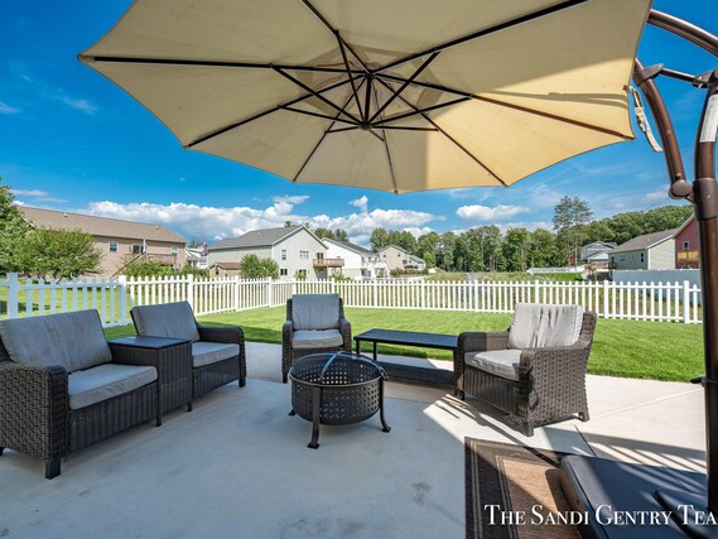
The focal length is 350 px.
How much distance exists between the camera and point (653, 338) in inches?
257

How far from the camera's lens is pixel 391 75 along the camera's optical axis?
279cm

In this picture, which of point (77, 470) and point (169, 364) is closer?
point (77, 470)

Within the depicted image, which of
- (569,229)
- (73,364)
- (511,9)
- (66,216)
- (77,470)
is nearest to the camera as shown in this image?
(511,9)

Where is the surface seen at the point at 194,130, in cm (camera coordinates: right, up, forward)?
(-159, 135, 331)

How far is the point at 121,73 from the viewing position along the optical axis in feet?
7.91

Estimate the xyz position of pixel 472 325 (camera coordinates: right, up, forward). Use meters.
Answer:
(2.67, -1.32, 8.25)

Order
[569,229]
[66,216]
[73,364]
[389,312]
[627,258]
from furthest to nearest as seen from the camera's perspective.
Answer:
[569,229] → [627,258] → [66,216] → [389,312] → [73,364]

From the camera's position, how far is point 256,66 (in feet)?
8.28

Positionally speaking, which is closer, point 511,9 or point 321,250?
point 511,9

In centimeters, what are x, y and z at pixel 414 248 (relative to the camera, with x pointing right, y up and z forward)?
(1215, 468, 7662)

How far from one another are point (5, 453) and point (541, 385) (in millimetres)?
4256

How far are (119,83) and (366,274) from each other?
4433 centimetres

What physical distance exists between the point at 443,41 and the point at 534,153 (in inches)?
72.0

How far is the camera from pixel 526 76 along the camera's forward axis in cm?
251

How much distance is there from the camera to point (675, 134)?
5.70 feet

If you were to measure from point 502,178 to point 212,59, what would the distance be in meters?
3.27

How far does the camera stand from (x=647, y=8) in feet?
5.68

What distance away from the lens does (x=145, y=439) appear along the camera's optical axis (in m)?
2.79

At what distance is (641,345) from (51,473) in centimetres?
786

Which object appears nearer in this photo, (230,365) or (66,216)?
(230,365)

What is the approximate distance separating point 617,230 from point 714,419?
7154 cm

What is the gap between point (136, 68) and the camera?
2.39 meters
